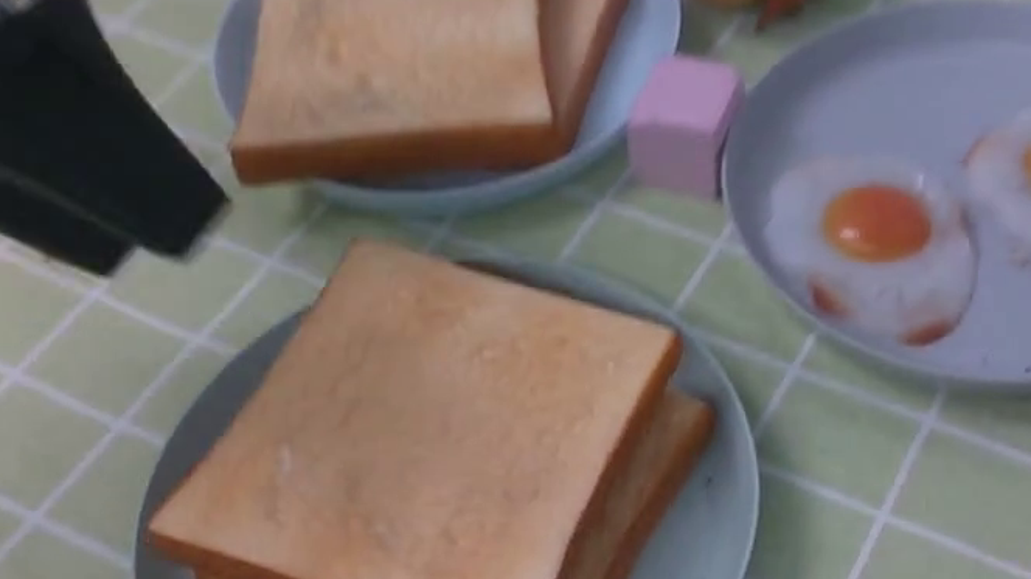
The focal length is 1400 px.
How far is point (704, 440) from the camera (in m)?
0.439
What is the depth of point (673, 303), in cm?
49.3
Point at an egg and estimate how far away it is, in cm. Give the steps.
Position in the image: (865, 222)
Opposite edges: (767, 219), (975, 271)
Apparent size = √((975 - 767)² + (271 - 219)²) = 214 px
Physical size ≈ 7.5 cm
Distance = focal length × physical size / apparent size = 1400 × 7.5 / 214 = 49.1 cm
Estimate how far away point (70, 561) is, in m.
0.438
